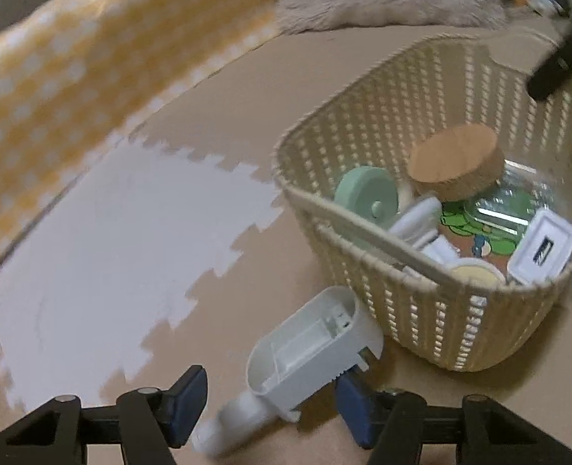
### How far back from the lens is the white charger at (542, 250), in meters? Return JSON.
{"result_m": 0.135}

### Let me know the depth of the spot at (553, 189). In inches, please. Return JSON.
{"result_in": 8.5}

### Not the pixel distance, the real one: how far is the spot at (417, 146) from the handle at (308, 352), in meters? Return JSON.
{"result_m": 0.175}

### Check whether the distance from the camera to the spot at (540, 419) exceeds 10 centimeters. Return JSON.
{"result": true}

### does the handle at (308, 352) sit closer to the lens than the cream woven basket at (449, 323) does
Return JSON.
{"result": false}

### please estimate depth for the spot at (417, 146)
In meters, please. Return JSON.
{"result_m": 0.257}

